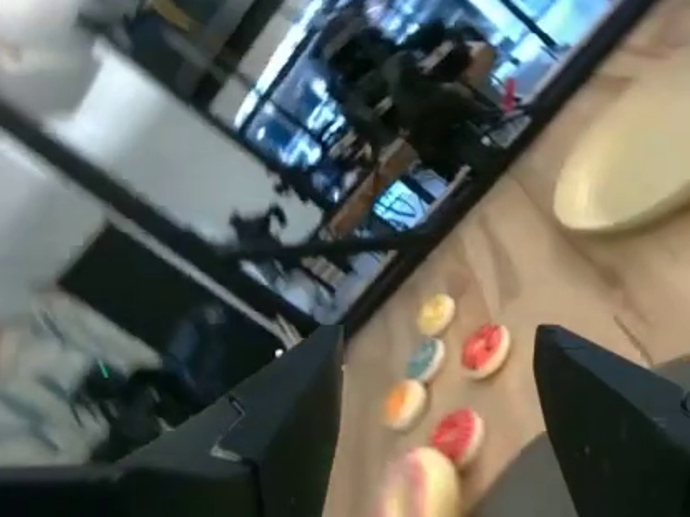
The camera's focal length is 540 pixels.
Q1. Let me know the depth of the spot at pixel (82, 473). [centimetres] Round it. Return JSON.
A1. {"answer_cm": 4}

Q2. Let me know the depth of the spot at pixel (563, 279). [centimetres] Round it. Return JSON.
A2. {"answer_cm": 43}

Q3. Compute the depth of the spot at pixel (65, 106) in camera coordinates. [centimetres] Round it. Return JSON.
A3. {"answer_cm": 362}

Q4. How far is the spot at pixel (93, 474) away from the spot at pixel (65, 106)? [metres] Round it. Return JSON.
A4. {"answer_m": 4.11}

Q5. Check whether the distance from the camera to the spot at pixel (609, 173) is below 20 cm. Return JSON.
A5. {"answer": false}

